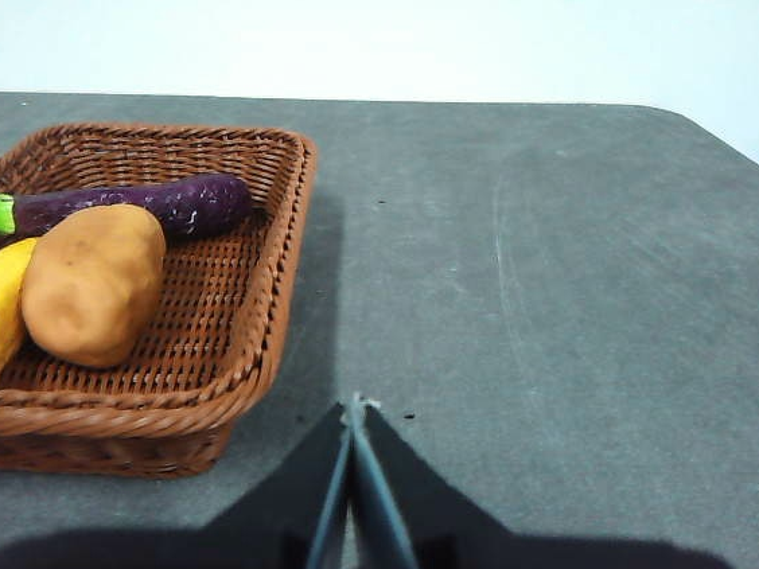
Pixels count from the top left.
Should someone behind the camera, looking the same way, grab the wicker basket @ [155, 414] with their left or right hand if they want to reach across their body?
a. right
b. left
a. right
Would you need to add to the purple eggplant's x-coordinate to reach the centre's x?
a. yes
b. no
a. yes
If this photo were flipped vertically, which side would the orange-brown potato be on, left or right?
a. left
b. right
a. left
